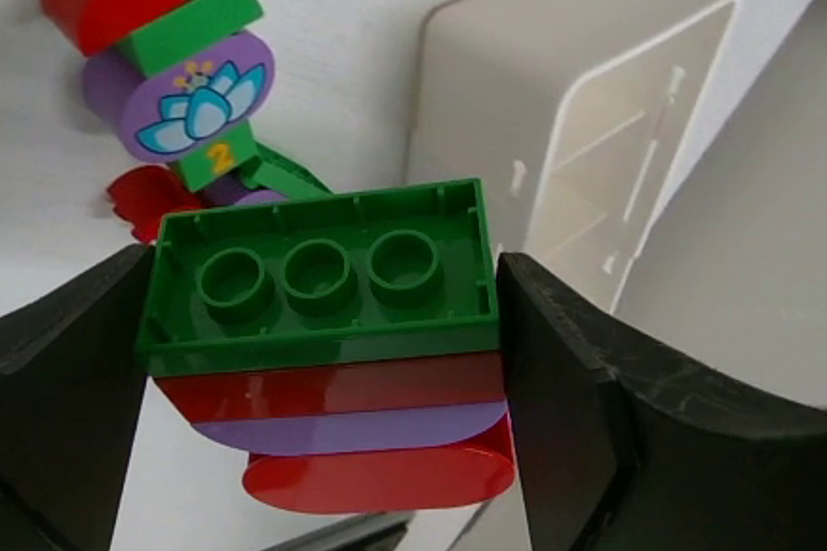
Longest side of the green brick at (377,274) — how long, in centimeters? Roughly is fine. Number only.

6

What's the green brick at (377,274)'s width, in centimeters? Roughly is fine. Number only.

3

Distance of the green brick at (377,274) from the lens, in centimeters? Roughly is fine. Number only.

13

